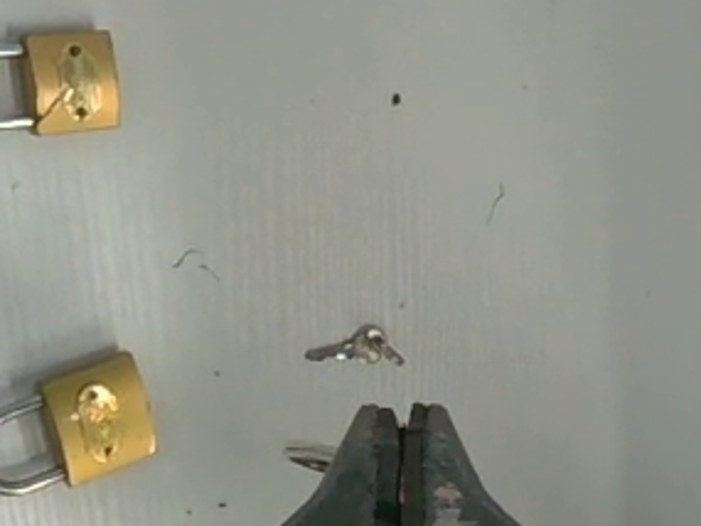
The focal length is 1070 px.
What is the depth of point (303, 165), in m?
0.383
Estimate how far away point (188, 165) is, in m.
0.357
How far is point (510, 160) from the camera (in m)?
0.440
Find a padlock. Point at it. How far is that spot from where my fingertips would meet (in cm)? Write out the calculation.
Where the fingertips would meet: pixel (403, 419), depth ≈ 14.9 cm
Padlock: pixel (92, 406), depth ≈ 34.2 cm
Forward = object depth - fingertip depth = 34.2 - 14.9 = 19.3 cm
Right of the fingertips ≈ -10.3 cm
Down from the fingertips ≈ 2.0 cm
Distance = √(forward² + right² + down²) = √(19.3² + (-10.3)² + 2.0²) = 22.0 cm
